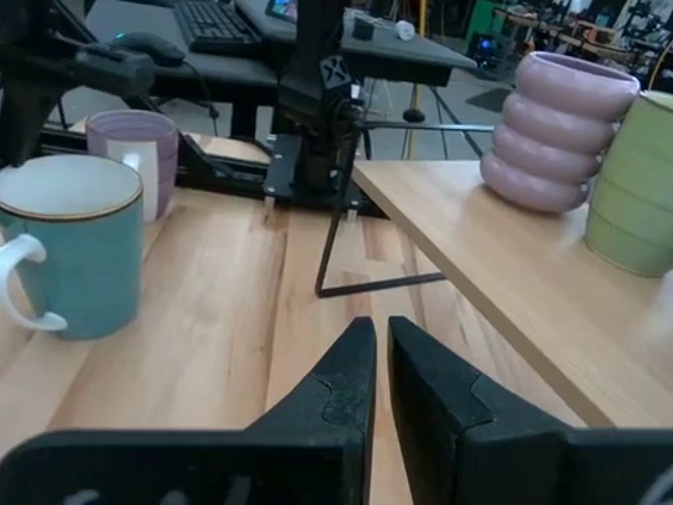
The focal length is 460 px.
Between the surface at (84, 253) and the surface at (225, 177), the one that lies farther from the camera is the surface at (225, 177).
Of the pair the surface at (582, 51) and the surface at (299, 167), the one farther out is the surface at (582, 51).
From the lens, the surface at (126, 204) is about 31.6 cm away.
Measured point to point, the surface at (84, 253) and the surface at (582, 51) are 439.8 cm apart.
In this photo, of the surface at (630, 140) and the surface at (255, 49), the more distant one is the surface at (255, 49).
The distance from the surface at (225, 177) to the surface at (299, 167) is 9.5 cm.
